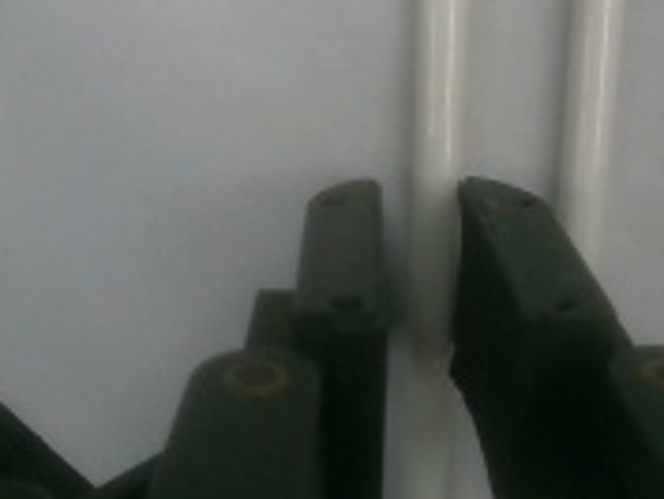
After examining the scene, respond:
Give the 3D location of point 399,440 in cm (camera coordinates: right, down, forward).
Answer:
(1.0, 2.7, 11.7)

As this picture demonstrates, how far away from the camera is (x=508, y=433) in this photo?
73 millimetres

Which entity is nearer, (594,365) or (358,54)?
(594,365)

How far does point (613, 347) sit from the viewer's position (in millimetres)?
69

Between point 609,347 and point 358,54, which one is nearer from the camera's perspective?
point 609,347

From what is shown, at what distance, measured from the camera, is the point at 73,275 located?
115 mm

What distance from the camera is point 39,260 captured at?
11.5 cm

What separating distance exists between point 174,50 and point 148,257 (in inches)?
1.13

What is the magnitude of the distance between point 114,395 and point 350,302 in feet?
0.198

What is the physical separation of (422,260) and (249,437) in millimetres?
46

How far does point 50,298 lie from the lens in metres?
0.116

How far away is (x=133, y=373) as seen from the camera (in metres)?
0.118

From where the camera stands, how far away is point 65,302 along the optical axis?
0.116 m

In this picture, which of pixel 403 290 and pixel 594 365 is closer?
pixel 594 365

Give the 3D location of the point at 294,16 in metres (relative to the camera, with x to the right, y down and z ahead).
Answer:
(-0.005, -0.031, 0.106)

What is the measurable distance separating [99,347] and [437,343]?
49mm

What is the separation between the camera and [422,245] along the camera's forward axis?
9.9cm

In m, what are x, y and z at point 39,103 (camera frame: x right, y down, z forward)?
(-0.039, -0.020, 0.110)

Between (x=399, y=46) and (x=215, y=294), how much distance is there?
0.042 meters

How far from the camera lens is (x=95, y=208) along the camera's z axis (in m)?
0.113

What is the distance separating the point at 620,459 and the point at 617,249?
2.19 inches
